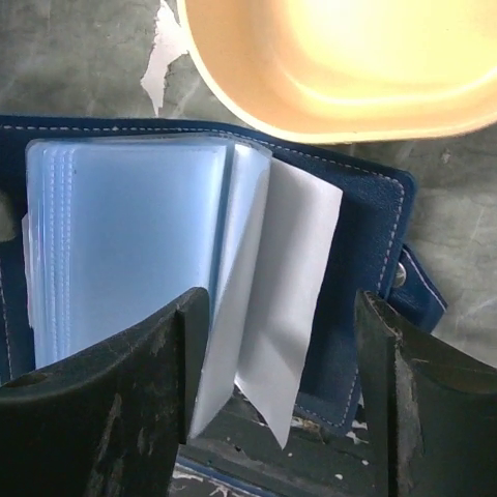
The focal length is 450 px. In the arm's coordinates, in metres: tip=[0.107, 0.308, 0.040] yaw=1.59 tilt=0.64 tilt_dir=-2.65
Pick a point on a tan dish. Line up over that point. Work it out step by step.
Tan dish: at (333, 71)
Going straight down, the gripper lands at: (289, 293)
Offset right in the picture ~ 0.008 m
Offset up in the picture ~ 0.074 m
Picture right, in the arm's axes = (cos(yaw), sin(yaw)) = (cos(1.59), sin(1.59)) = (-0.019, 1.000)
Picture up, in the arm's axes = (-sin(yaw), cos(yaw)) = (-1.000, -0.019)
Move = offset right * picture right + offset up * picture up = 0.008 * (-0.019, 1.000) + 0.074 * (-1.000, -0.019) = (-0.074, 0.007) m
Target = tip + move = (0.107, 0.308) + (-0.074, 0.007) = (0.033, 0.315) m
Length of the move = sqrt((-0.074)**2 + 0.007**2) = 0.074 m
Lined up before moving (within 0.02 m)? 0.074 >= 0.02, so no
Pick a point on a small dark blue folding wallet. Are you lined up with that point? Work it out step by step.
Small dark blue folding wallet: at (371, 254)
Going straight down, the gripper lands at: (289, 293)
Offset right in the picture ~ 0.025 m
Offset up in the picture ~ 0.012 m
Picture right, in the arm's axes = (cos(yaw), sin(yaw)) = (cos(1.59), sin(1.59)) = (-0.019, 1.000)
Picture up, in the arm's axes = (-sin(yaw), cos(yaw)) = (-1.000, -0.019)
Move = offset right * picture right + offset up * picture up = 0.025 * (-0.019, 1.000) + 0.012 * (-1.000, -0.019) = (-0.012, 0.025) m
Target = tip + move = (0.107, 0.308) + (-0.012, 0.025) = (0.095, 0.333) m
Length of the move = sqrt((-0.012)**2 + 0.025**2) = 0.028 m
Lined up (within 0.02 m)? 0.028 >= 0.02, so no
